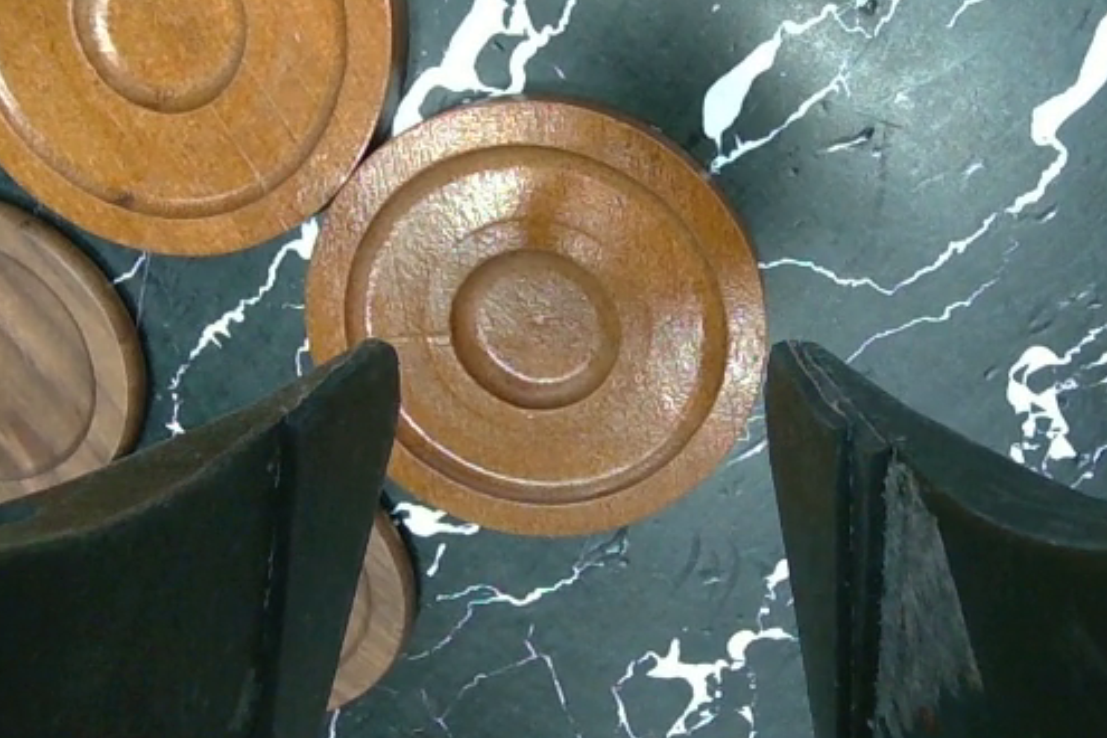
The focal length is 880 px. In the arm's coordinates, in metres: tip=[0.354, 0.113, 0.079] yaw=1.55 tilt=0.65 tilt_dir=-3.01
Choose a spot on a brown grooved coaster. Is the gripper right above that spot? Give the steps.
Brown grooved coaster: at (27, 370)
Where the gripper would land: (613, 271)
Gap right in the image ≈ -0.153 m
Gap up in the image ≈ -0.032 m
Image right, in the arm's axes = (cos(yaw), sin(yaw)) = (cos(1.55), sin(1.55)) = (0.021, 1.000)
Image up, in the arm's axes = (-sin(yaw), cos(yaw)) = (-1.000, 0.021)
Move = gap right · image right + gap up · image up = -0.153 · (0.021, 1.000) + (-0.032) · (-1.000, 0.021) = (0.029, -0.154) m
New position = tip + move = (0.354, 0.113) + (0.029, -0.154) = (0.383, -0.041) m
Distance to move = √(0.029² + (-0.154)²) = 0.157 m
Lined up (within 0.02 m)? 0.157 ≥ 0.02, so no
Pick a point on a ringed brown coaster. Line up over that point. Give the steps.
Ringed brown coaster: at (560, 280)
Where the gripper would land: (613, 271)
Gap right in the image ≈ -0.013 m
Gap up in the image ≈ -0.002 m
Image right, in the arm's axes = (cos(yaw), sin(yaw)) = (cos(1.55), sin(1.55)) = (0.021, 1.000)
Image up, in the arm's axes = (-sin(yaw), cos(yaw)) = (-1.000, 0.021)
Move = gap right · image right + gap up · image up = -0.013 · (0.021, 1.000) + (-0.002) · (-1.000, 0.021) = (0.002, -0.013) m
New position = tip + move = (0.354, 0.113) + (0.002, -0.013) = (0.356, 0.100) m
Distance to move = √(0.002² + (-0.013)²) = 0.013 m
Lined up before the move (within 0.02 m)? 0.013 < 0.02, so yes
